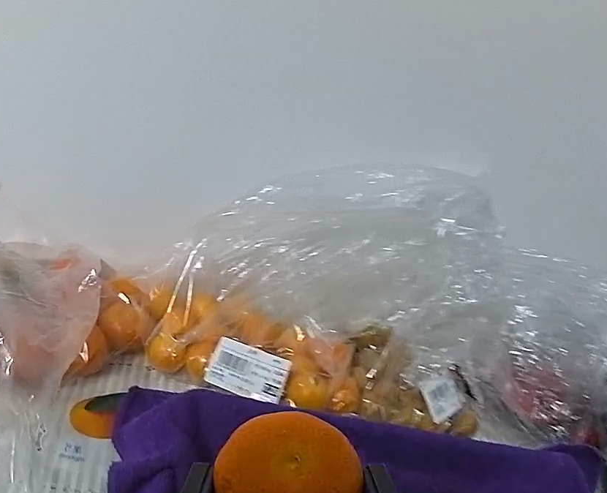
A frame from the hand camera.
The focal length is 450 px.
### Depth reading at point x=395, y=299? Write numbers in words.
three hundred seventy-nine millimetres

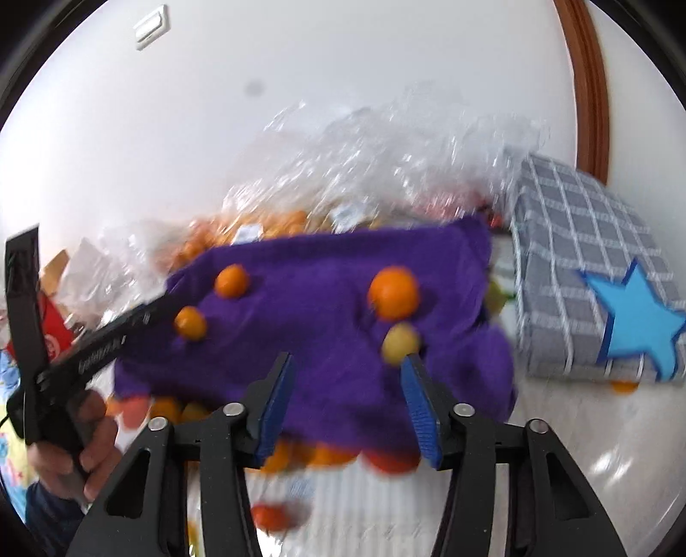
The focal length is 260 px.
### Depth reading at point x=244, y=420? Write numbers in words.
seventy millimetres

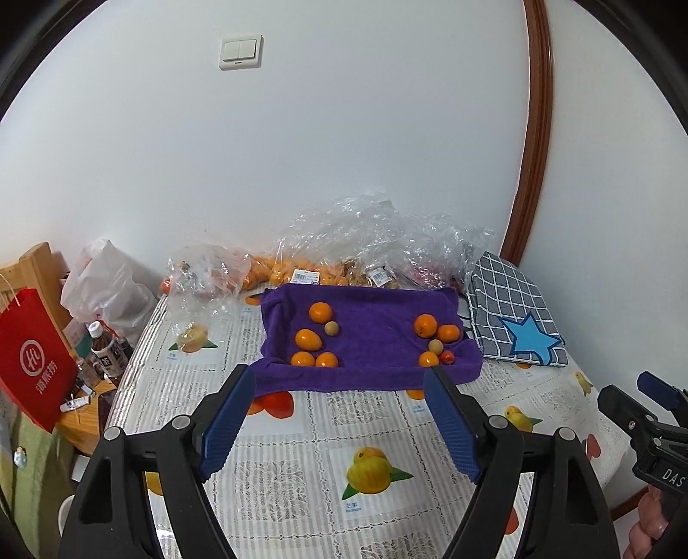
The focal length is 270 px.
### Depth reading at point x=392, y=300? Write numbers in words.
five hundred twenty-six millimetres

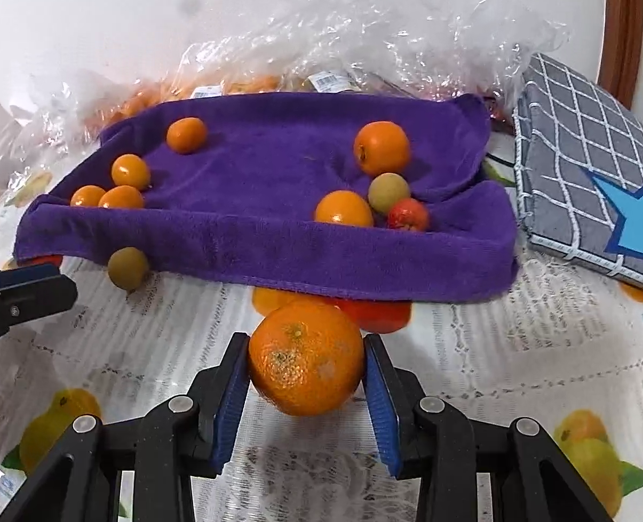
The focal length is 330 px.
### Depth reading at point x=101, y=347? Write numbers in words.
one hundred forty-seven millimetres

